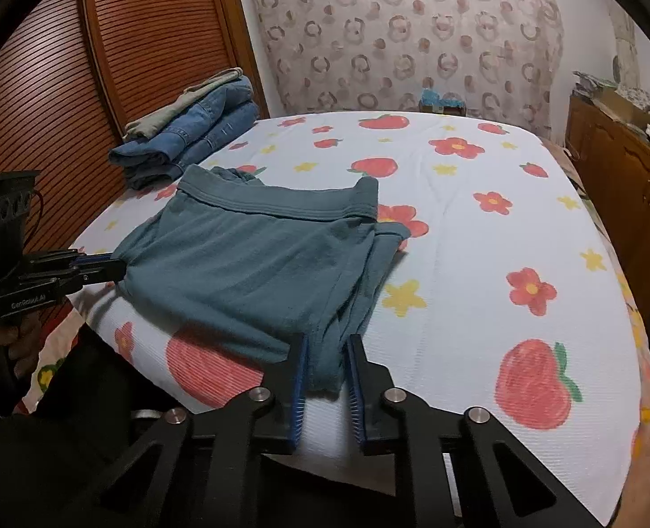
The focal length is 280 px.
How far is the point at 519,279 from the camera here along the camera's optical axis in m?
0.141

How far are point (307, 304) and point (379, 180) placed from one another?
160 mm

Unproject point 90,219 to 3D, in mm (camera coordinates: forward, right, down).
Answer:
(685, -797, -159)

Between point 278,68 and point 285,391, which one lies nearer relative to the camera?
point 285,391

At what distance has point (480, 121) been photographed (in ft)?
1.160

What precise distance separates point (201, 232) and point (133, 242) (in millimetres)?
73

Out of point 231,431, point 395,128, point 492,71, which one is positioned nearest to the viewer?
point 231,431

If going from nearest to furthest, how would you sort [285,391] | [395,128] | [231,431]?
[231,431] < [285,391] < [395,128]

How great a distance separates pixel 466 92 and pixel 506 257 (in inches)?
79.68

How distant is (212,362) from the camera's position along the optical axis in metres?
0.138

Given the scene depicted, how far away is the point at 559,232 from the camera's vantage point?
16.2 centimetres

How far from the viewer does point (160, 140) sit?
328mm

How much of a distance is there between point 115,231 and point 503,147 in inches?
20.61

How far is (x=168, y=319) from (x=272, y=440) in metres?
0.138

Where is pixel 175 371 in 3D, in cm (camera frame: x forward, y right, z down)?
(13.8, -8.8, 6.2)

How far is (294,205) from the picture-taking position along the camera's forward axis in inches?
7.92

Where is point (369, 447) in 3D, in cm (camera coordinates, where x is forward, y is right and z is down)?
(6.3, 1.2, 4.9)

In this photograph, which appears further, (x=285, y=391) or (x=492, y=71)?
(x=492, y=71)

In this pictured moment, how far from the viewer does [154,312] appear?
0.558 feet

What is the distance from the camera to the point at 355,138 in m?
0.340

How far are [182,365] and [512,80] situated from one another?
2222 mm

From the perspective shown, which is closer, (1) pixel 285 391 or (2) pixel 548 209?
(1) pixel 285 391

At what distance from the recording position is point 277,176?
29.1cm
